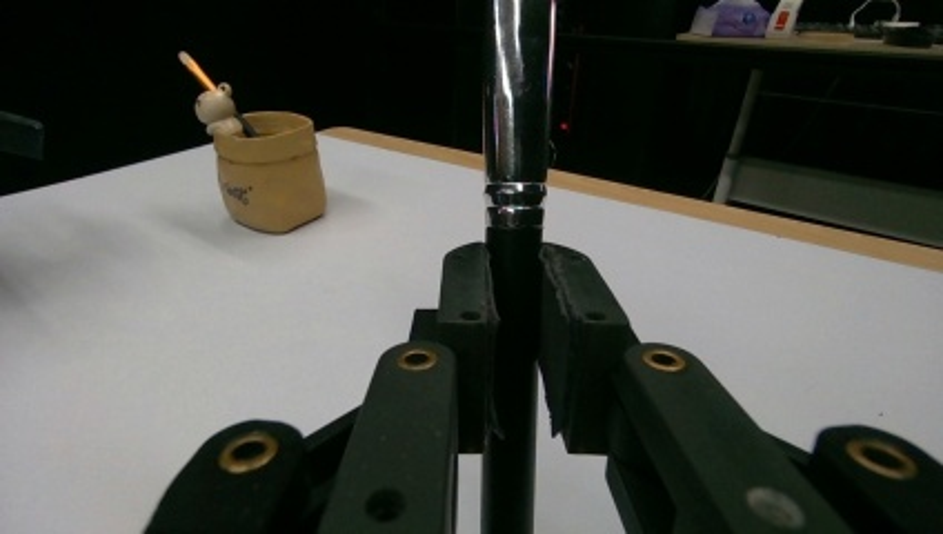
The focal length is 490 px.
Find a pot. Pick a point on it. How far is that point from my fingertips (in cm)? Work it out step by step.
Where the fingertips would meet: at (508, 294), depth: about 11.2 cm
Pot: at (272, 167), depth: about 35.1 cm
Ahead = object depth - fingertip depth = 35.1 - 11.2 = 23.9 cm
Right of the fingertips: about -15.3 cm
Down from the fingertips: about -7.8 cm
Total distance = sqrt(ahead^2 + right^2 + down^2) = sqrt(23.9^2 + (-15.3)^2 + (-7.8)^2) = 29.4 cm
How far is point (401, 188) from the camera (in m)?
0.457
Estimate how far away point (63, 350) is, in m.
0.255
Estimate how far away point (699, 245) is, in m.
0.352
